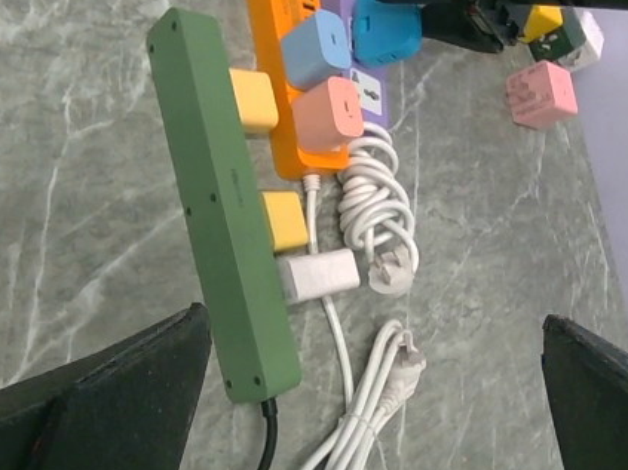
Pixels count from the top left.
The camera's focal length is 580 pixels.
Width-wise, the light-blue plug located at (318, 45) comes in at 4.8cm.
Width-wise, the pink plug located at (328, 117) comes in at 4.8cm.
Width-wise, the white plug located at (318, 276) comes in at 2.8cm.
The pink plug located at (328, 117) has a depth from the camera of 39.5cm.
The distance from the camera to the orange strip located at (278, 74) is 42.8cm.
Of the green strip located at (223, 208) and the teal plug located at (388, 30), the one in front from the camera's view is the green strip.
